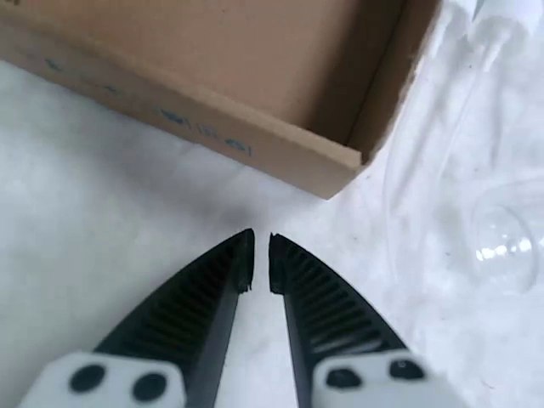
Question: How far apart, point to point, are the spot at 88,103 and the open brown cardboard box seen at 213,127?
(A) 74 millimetres
(B) 22 millimetres
(C) 40 millimetres
Answer: A

Question: How far apart, point to point, are the spot at 128,146 and the spot at 249,267?
(A) 31 millimetres
(B) 50 millimetres
(C) 80 millimetres
(D) 19 millimetres
Answer: C

Question: How far apart, point to point, are the spot at 287,136 and the spot at 371,184?
(A) 67 millimetres
(B) 116 millimetres
Answer: A

Question: How far apart, point to point, are the spot at 228,222 and the spot at 135,34?
(A) 47 millimetres
(B) 190 millimetres
(C) 383 millimetres
(D) 95 millimetres
Answer: D

